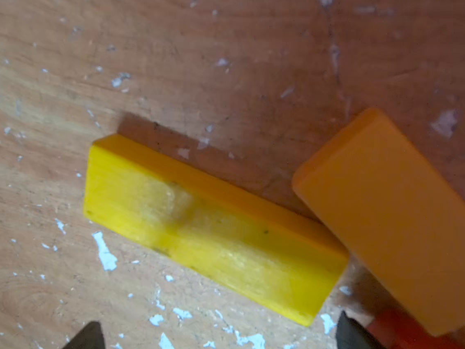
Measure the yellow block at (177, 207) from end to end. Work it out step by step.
Physical size ≈ 9.0 cm
Opposite edges: (88, 163), (333, 285)
Apparent size = √((333 − 88)² + (285 − 163)²) = 274 px
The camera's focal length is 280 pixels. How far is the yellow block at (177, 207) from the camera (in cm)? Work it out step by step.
Depth = focal length × physical size ÷ apparent size = 280 × 9.0 ÷ 274 = 9.2 cm
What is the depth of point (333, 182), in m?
0.08
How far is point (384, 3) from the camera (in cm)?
7.2
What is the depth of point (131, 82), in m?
0.10
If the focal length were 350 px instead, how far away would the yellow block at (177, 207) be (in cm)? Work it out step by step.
Depth = focal length × physical size ÷ apparent size = 350 × 9.0 ÷ 274 = 11.5 cm
